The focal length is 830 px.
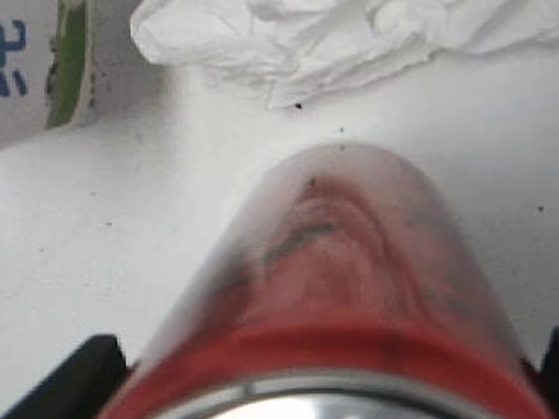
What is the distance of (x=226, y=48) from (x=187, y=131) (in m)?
0.043

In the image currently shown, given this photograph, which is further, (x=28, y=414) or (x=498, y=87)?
(x=498, y=87)

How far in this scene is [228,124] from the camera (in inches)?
8.21

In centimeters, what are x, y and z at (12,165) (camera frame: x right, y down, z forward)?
(-6.6, -1.1, 21.5)

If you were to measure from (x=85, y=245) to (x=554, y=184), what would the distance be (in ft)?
0.393

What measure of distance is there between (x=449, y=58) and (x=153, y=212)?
0.083m

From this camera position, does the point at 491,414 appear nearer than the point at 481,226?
Yes

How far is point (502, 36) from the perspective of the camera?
0.185 meters

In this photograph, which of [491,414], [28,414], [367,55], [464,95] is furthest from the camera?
[464,95]

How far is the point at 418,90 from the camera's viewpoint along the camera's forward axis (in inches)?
7.99

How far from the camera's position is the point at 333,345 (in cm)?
7.4

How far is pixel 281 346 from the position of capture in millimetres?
75

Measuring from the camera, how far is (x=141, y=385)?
78 millimetres

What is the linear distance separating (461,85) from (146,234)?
0.088 meters

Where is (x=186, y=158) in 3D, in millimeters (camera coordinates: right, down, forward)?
(-23, -13, 211)

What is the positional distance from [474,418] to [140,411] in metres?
0.029

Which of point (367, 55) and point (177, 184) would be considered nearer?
point (367, 55)

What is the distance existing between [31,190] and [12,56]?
6.0cm

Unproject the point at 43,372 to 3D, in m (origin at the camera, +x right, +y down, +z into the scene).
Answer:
(-0.062, 0.043, 0.226)

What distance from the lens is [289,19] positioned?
167 millimetres

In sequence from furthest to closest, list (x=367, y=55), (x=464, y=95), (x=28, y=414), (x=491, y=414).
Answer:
(x=464, y=95), (x=367, y=55), (x=28, y=414), (x=491, y=414)

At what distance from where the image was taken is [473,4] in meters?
0.176

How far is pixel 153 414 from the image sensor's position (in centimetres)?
7.3
